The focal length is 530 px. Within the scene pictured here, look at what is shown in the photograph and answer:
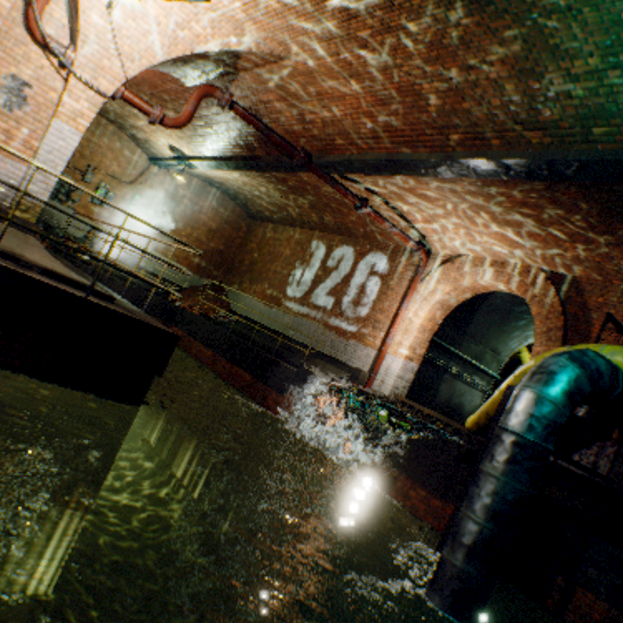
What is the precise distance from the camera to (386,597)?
9334mm

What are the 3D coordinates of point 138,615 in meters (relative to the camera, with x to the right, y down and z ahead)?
(-3.16, 5.55, 9.74)

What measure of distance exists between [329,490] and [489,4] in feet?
30.2

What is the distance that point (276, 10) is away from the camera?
7311 millimetres

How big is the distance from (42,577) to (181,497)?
6.65 meters

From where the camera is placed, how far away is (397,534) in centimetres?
962

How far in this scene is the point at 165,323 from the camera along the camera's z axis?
18.7 metres

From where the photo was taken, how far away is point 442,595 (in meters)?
5.58

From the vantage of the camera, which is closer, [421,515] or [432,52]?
[432,52]

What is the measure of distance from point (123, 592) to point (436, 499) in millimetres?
6202

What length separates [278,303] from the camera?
18.7m

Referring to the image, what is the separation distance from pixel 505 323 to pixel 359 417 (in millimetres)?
6766

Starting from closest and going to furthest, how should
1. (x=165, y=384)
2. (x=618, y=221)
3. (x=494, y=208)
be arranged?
(x=618, y=221), (x=494, y=208), (x=165, y=384)

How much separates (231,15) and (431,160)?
3789 mm

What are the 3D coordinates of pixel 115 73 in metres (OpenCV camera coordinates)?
(-3.17, -3.85, 8.51)

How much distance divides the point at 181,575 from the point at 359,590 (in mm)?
4060

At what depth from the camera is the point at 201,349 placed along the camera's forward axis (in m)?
16.8

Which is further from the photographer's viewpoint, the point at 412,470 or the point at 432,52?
the point at 412,470

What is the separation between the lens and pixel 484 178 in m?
8.49

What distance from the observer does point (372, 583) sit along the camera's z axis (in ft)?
31.5

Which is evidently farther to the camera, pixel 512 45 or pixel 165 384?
pixel 165 384

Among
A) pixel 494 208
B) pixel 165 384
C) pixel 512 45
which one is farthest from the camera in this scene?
pixel 165 384

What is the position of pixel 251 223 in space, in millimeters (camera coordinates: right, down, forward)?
(-2511, -3697, 22207)
